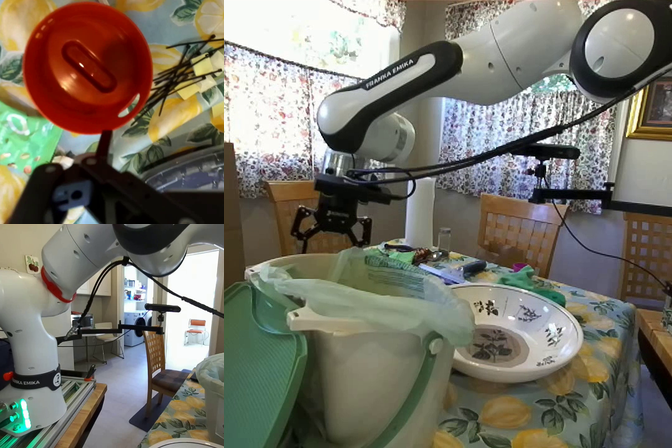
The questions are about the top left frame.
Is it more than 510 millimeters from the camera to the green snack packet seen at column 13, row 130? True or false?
false
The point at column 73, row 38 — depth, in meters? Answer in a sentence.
The point at column 73, row 38 lies at roughly 0.254 meters from the camera.
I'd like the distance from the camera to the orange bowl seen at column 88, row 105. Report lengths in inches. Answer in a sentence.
Along the camera's viewing axis, the orange bowl seen at column 88, row 105 is 10.8 inches out.
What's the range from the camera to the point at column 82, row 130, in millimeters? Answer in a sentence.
From the viewpoint of this photo, the point at column 82, row 130 is 230 millimeters away.
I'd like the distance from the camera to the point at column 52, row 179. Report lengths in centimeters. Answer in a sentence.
The point at column 52, row 179 is at a depth of 10.3 centimeters.
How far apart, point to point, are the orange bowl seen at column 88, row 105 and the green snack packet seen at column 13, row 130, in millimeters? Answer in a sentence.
Taking depth into account, the orange bowl seen at column 88, row 105 and the green snack packet seen at column 13, row 130 are 87 millimeters apart.
